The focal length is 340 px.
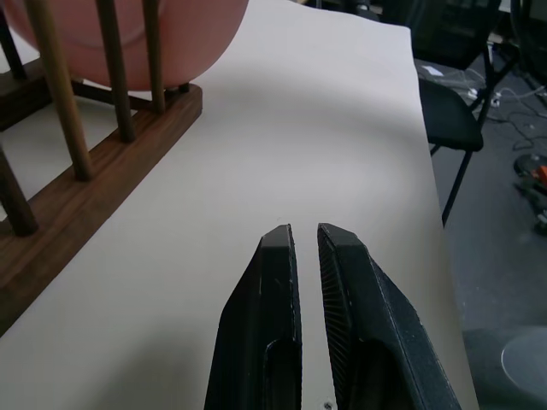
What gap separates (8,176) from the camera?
116 mm

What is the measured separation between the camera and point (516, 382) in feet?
0.93

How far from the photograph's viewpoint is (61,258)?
0.14 meters

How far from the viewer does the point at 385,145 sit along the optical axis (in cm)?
27.0

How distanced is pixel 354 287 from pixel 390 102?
30.6 centimetres

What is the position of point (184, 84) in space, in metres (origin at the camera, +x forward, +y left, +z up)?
(0.234, 0.063, 0.085)

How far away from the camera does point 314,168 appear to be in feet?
0.75

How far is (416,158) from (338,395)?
0.762 feet

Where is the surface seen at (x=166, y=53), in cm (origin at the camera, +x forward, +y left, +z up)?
(19.9, 6.4, 9.1)

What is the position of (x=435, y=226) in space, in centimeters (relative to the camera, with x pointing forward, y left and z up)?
(20.9, -10.1, -1.3)

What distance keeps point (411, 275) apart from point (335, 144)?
11.8 cm

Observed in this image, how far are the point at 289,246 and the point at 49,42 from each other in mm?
113

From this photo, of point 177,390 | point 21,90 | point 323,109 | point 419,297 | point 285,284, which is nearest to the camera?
point 285,284

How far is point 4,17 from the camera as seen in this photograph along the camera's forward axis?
0.20m

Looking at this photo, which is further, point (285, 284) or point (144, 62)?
point (144, 62)

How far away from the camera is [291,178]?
217 millimetres

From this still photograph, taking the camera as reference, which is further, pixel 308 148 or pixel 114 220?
pixel 308 148

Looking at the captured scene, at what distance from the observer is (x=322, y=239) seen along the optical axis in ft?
0.30

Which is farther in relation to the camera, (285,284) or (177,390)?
(177,390)

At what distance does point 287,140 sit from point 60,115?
14.9 centimetres

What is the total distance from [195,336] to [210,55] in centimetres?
16.9

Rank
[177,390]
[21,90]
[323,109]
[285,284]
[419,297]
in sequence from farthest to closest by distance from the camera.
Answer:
[323,109], [21,90], [419,297], [177,390], [285,284]

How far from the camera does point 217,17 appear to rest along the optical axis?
194 mm
